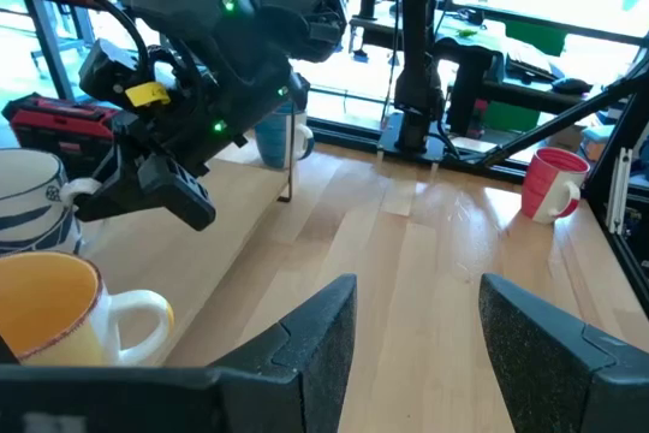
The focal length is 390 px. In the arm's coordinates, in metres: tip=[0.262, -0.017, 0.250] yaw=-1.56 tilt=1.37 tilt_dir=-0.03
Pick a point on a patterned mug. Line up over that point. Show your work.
Patterned mug: pixel (36, 226)
Going straight down, the gripper lands: below the image
Error right in the image: about -0.251 m
Error up in the image: about 0.160 m
Image right, in the arm's axes = (cos(yaw), sin(yaw)) = (cos(-1.56), sin(-1.56)) = (0.011, -1.000)
Image up, in the arm's axes = (-sin(yaw), cos(yaw)) = (1.000, 0.011)
Move = error right * image right + error up * image up = -0.251 * (0.011, -1.000) + 0.160 * (1.000, 0.011) = (0.157, 0.253) m
New position = tip + move = (0.262, -0.017) + (0.157, 0.253) = (0.419, 0.236) m
Length of the move = sqrt(0.157^2 + 0.253^2) = 0.298 m
Lined up before moving (within 0.02 m)? 0.298 >= 0.02, so no
